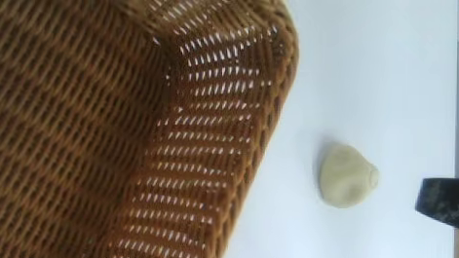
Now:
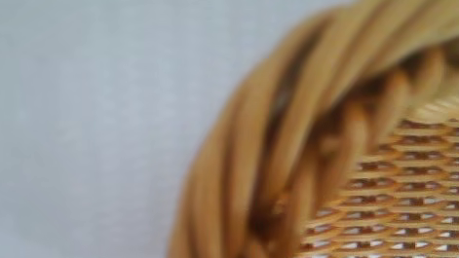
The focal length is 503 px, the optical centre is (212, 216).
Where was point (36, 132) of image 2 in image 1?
out of view
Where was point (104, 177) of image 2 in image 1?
out of view
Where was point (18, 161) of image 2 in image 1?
out of view
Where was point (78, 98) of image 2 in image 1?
out of view
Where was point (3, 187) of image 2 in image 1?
out of view
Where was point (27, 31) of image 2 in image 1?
out of view
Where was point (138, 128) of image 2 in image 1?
out of view
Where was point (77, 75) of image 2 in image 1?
out of view
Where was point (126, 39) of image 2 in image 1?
out of view
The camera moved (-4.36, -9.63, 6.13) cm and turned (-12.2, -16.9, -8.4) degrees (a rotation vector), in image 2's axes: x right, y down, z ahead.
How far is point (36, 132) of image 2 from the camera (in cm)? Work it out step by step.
In image 1: out of view, so can't triangulate
Depth by eye: about 19.4 cm
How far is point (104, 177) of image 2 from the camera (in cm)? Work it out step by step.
In image 1: out of view, so can't triangulate
Depth by eye: about 20.9 cm
